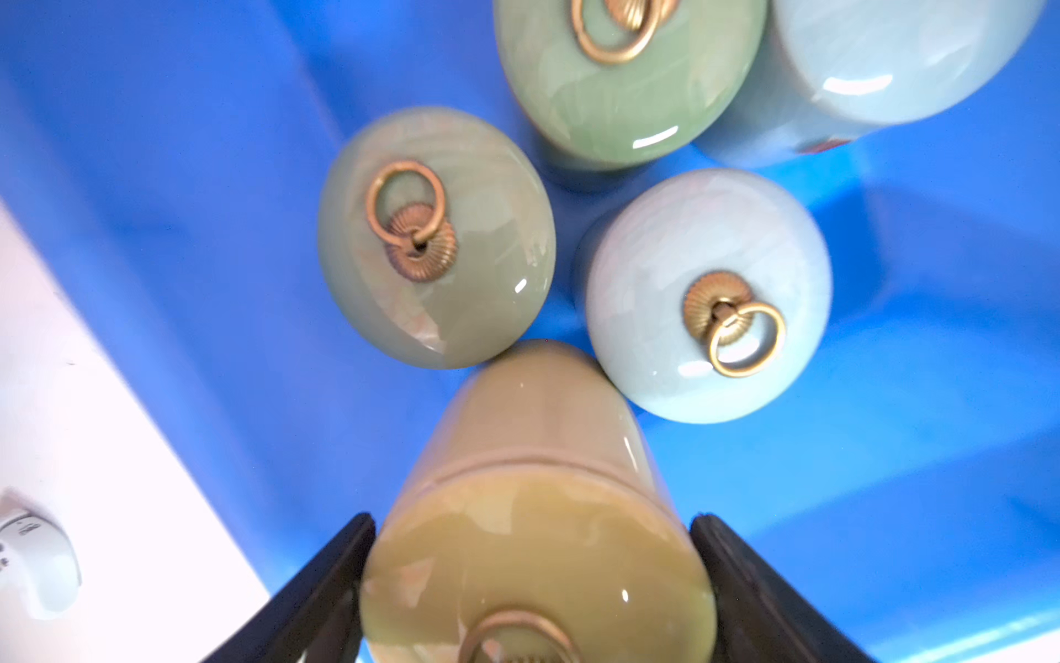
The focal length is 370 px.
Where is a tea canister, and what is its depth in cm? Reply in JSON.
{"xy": [436, 231], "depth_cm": 10.7}
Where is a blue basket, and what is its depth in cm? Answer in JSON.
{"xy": [182, 114], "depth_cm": 11.9}
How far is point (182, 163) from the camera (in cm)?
11.3
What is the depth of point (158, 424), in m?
0.096
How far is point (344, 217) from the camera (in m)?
0.115
